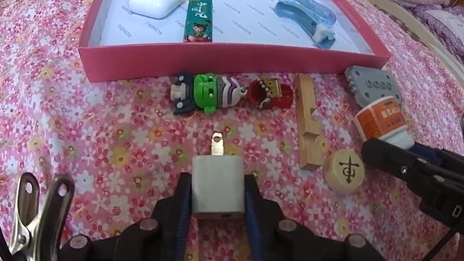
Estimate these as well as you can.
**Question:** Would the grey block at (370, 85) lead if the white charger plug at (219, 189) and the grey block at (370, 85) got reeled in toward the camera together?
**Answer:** no

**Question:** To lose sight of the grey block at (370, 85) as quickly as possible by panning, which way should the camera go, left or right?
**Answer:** left

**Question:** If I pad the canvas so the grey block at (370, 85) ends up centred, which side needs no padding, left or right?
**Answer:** left

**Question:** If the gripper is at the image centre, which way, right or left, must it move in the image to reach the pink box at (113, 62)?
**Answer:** left

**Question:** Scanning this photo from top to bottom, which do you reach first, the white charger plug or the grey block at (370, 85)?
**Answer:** the grey block

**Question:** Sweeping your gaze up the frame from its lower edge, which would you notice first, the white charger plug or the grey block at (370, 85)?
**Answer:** the white charger plug

